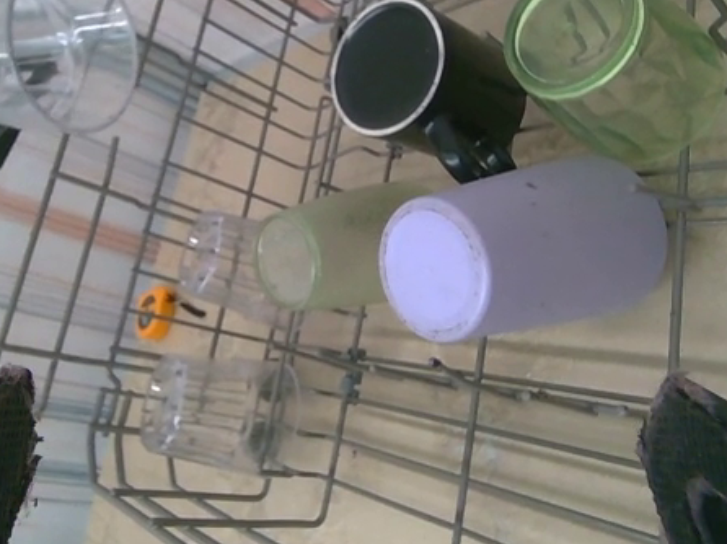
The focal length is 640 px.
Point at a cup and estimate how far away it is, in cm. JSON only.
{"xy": [553, 243], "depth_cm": 26.3}
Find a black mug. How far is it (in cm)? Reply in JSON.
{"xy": [426, 85], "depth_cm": 34.1}
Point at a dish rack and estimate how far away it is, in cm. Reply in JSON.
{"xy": [455, 414], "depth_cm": 41.5}
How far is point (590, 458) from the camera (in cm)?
34.2
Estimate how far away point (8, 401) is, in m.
0.088
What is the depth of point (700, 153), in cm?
35.2
